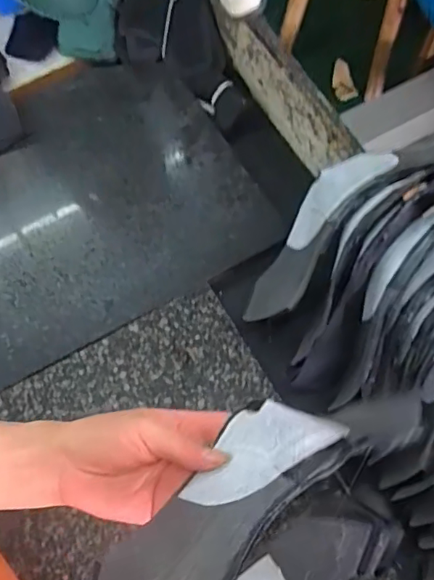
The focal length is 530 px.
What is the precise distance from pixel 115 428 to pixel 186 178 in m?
0.454

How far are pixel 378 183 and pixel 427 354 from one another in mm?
181

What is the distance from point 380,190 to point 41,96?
0.510 metres

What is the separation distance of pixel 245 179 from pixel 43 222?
0.862 ft

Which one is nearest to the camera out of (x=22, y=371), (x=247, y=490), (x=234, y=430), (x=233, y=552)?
(x=233, y=552)

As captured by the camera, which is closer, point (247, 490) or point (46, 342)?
point (247, 490)

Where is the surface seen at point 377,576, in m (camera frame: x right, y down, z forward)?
(0.164, 0.293, 0.496)

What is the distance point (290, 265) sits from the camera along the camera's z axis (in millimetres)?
622

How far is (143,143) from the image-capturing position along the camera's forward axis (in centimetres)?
75.6

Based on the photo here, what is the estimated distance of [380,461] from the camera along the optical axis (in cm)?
53.7

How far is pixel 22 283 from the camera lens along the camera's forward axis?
658mm

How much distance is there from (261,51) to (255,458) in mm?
584

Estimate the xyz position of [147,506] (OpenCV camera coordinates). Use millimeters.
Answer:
(-46, 144, 328)

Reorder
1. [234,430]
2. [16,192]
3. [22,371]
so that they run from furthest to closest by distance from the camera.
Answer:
[16,192] → [22,371] → [234,430]

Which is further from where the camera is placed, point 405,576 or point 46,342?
point 46,342

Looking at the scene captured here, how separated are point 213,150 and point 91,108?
18.4cm

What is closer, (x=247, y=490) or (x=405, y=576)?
(x=247, y=490)

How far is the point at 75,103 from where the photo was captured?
2.631ft

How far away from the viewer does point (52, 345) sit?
626mm

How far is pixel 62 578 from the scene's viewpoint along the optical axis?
500mm

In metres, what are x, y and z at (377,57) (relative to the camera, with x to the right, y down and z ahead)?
(0.433, -0.592, 1.614)

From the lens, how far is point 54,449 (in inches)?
12.88

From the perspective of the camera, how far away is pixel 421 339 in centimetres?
52.3
